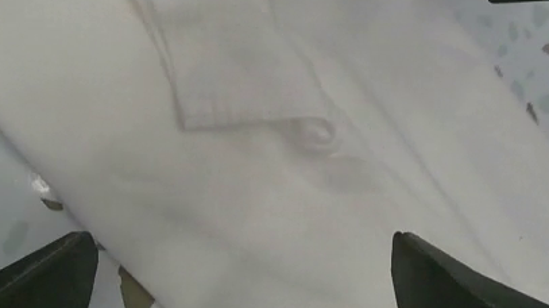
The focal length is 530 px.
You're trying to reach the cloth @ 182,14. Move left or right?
Left.

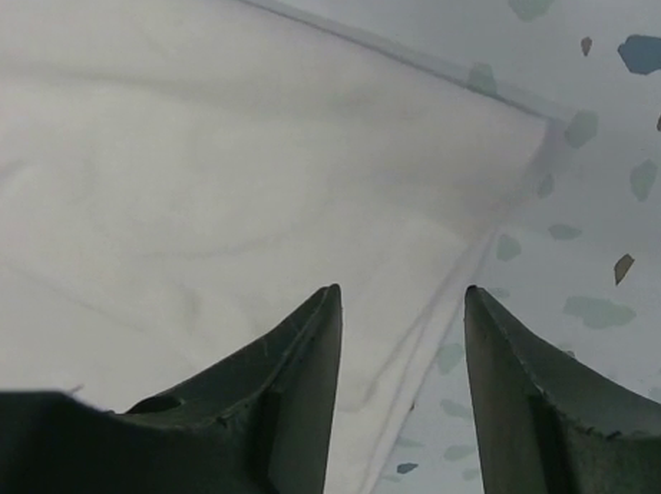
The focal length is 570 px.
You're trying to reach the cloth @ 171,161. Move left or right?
Left.

